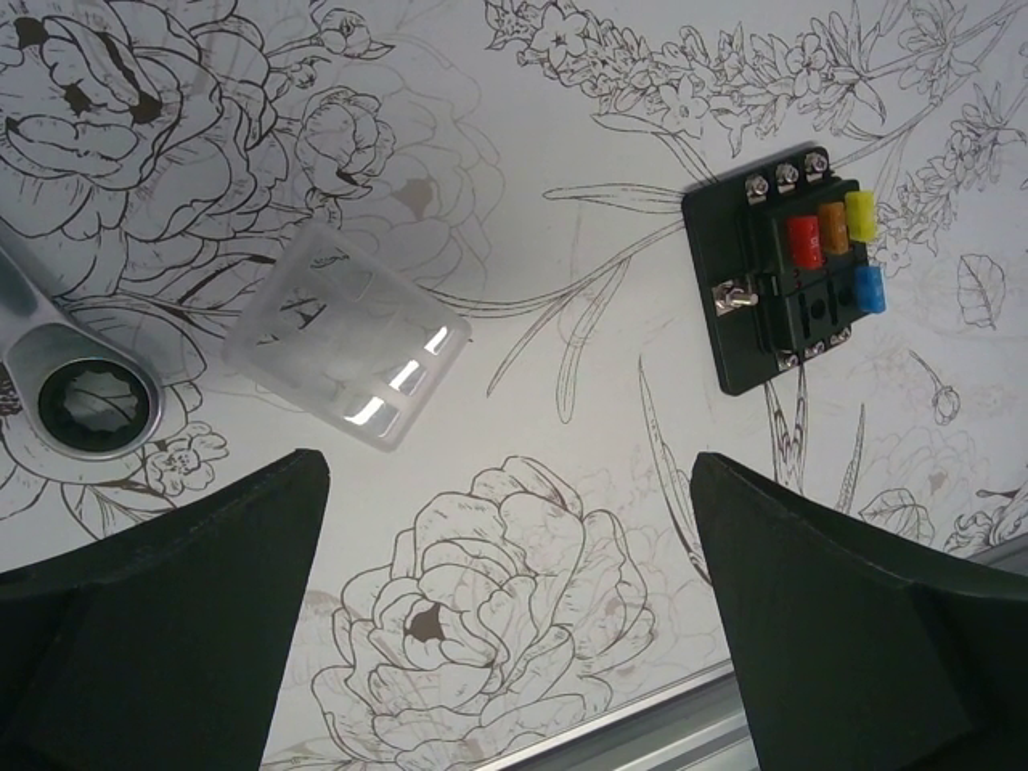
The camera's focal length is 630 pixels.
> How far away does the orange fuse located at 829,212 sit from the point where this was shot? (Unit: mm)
234
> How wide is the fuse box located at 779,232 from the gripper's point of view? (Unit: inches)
2.8
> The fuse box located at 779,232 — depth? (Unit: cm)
23.5
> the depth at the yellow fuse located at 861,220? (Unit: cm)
23.9
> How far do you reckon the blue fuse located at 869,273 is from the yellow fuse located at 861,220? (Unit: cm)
2.2
